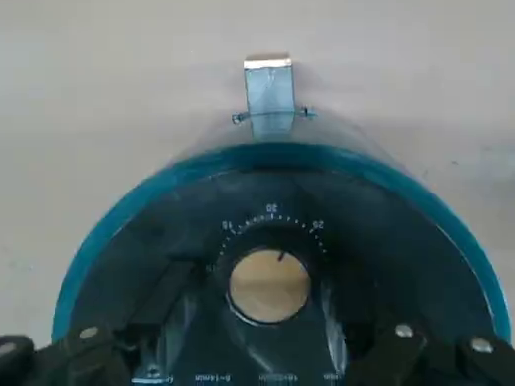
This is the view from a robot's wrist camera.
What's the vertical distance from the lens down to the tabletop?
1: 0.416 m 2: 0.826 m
1: 0.416 m
